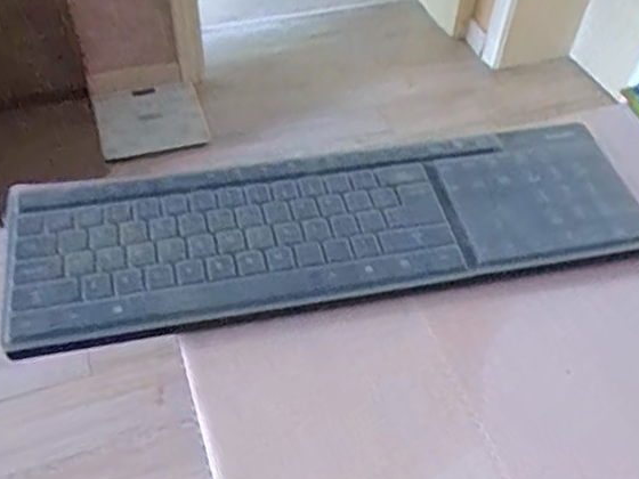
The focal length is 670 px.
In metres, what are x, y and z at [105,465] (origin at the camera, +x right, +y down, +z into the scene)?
(-0.366, 0.388, 1.144)

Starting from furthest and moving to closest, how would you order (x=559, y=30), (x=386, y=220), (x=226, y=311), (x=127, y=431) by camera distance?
(x=559, y=30) > (x=127, y=431) > (x=386, y=220) > (x=226, y=311)

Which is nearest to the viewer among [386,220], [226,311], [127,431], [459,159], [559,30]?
[226,311]

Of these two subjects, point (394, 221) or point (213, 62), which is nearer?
point (394, 221)

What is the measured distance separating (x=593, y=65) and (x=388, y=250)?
69.31 inches

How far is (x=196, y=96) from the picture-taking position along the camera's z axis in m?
1.788

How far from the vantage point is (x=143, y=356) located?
1260 millimetres

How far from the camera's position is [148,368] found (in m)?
1.247

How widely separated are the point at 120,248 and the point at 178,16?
125.4 centimetres

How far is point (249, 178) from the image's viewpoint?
18.52 inches

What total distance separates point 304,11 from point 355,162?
1798 mm

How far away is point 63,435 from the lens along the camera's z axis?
3.884 ft

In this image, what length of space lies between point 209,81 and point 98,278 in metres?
1.488

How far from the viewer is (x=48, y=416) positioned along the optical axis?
1.210 metres

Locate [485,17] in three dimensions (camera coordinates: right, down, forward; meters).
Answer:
(0.456, -0.610, 1.833)

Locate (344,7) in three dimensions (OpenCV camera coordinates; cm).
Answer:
(8.0, -76.2, 218.5)

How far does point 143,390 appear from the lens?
1224mm

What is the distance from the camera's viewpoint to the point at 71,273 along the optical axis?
416mm

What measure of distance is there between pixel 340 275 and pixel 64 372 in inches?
38.33

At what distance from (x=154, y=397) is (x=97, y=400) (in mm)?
107

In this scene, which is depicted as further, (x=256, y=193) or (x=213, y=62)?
(x=213, y=62)

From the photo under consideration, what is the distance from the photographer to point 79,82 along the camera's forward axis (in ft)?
5.274

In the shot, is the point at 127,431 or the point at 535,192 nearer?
the point at 535,192
